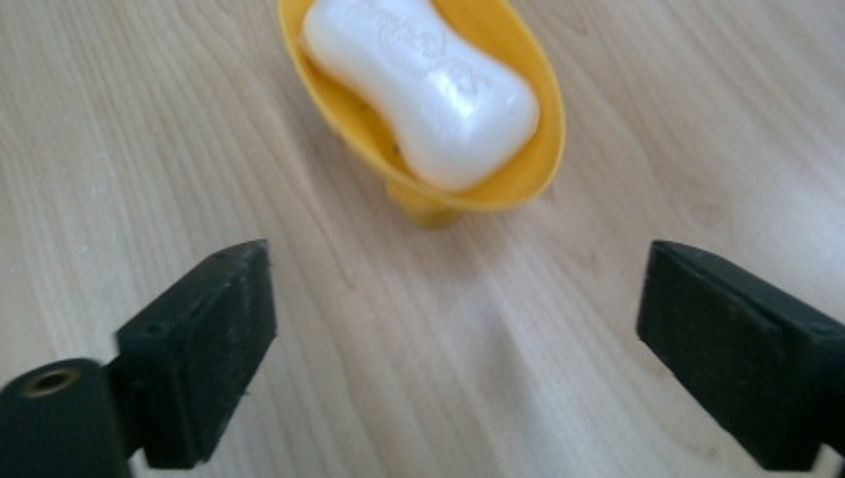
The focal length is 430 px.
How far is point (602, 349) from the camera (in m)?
0.17
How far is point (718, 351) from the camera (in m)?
0.07
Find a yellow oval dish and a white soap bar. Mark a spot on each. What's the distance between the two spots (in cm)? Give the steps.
Yellow oval dish: pixel (489, 24), depth ≈ 15.7 cm
White soap bar: pixel (453, 100), depth ≈ 13.7 cm
Gap in the image plane ≈ 3.7 cm
Depth gap = 15.7 − 13.7 = 2.0 cm
Total distance = √(gap in the image plane² + depth gap²) = √(3.7² + 2.0²) = 4.2 cm
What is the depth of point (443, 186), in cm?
14.0
